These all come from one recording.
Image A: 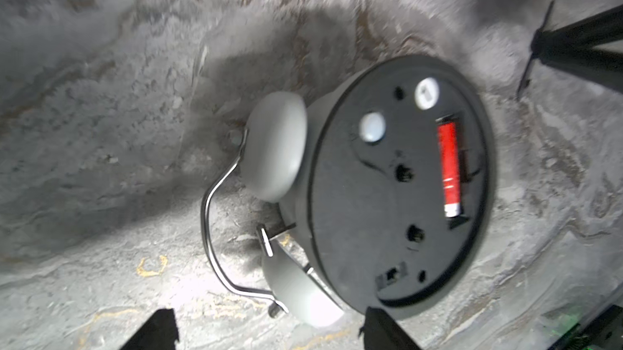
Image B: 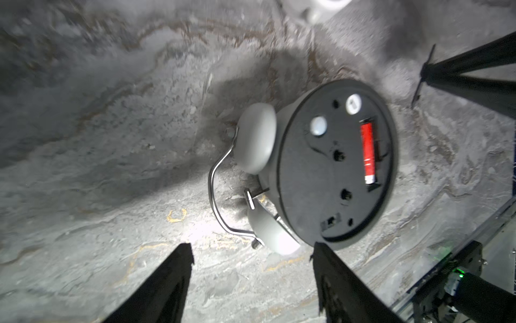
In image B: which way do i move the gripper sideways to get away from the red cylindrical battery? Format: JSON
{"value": "left"}

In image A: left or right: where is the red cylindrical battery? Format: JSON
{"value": "right"}

